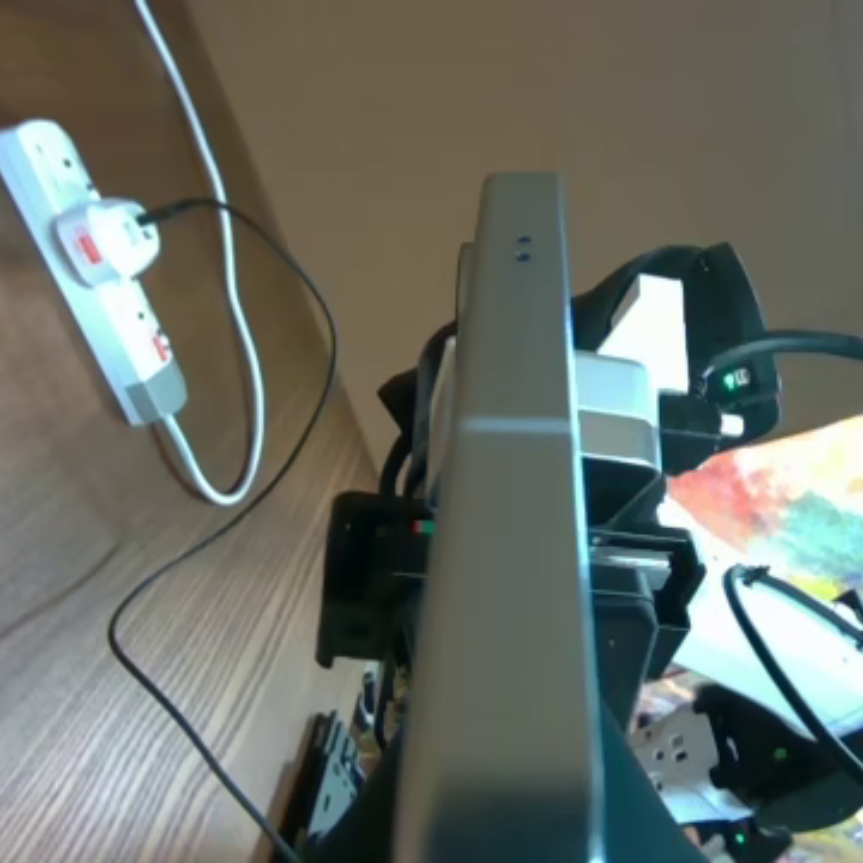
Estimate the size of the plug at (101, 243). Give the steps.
True size: about 5.0 cm
Edge pixels: (70, 259), (143, 223)
Apparent size = sqrt((143 - 70)^2 + (259 - 223)^2) = 81 px
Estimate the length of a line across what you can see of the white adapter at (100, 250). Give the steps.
True size: about 20.1 cm
Edge pixels: (34, 120), (180, 406)
Apparent size = sqrt((180 - 34)^2 + (406 - 120)^2) = 321 px
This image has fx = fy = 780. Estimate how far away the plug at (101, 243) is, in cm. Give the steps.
Distance = focal length * true size / apparent size = 780 * 5.0 / 81 = 48.1 cm
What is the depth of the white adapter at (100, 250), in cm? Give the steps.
Distance = focal length * true size / apparent size = 780 * 20.1 / 321 = 48.8 cm
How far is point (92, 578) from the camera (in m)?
0.465
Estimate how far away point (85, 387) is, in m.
0.502
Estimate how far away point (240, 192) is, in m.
0.811
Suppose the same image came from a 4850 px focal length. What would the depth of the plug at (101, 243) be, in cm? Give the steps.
Distance = focal length * true size / apparent size = 4850 * 5.0 / 81 = 299.4 cm
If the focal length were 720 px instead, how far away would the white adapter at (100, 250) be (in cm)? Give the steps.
Distance = focal length * true size / apparent size = 720 * 20.1 / 321 = 45.1 cm
